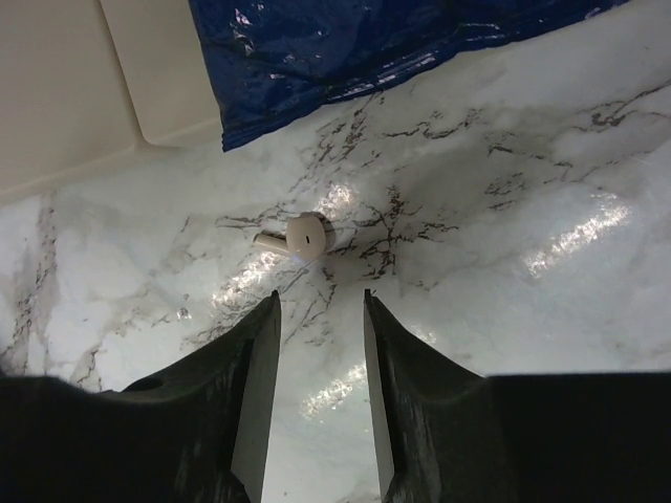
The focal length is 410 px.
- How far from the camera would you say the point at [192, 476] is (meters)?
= 0.065
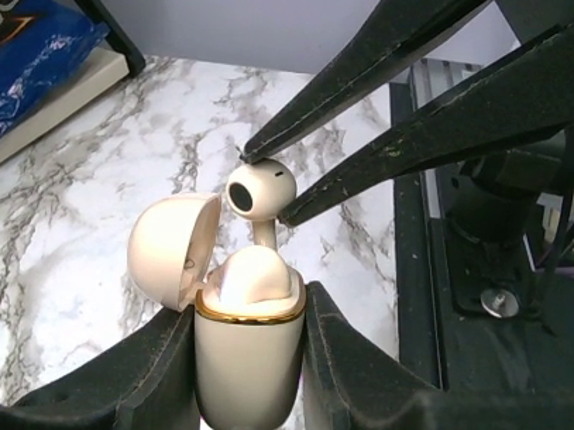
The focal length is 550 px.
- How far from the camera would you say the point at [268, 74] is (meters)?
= 0.686
